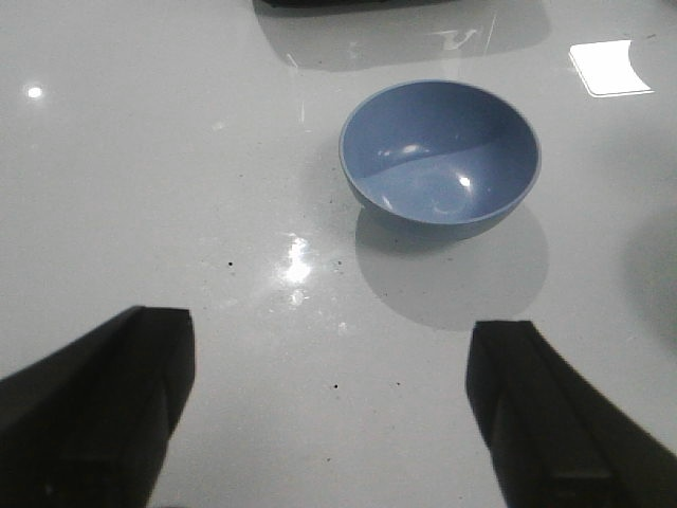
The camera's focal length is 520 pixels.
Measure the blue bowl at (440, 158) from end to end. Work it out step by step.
Real span ≈ 13.1 cm
Opposite edges: (342, 160), (538, 160)
Span in pixels = 538 − 342 = 196 px
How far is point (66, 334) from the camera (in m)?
0.345
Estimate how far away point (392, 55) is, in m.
0.503
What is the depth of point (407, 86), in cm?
39.4
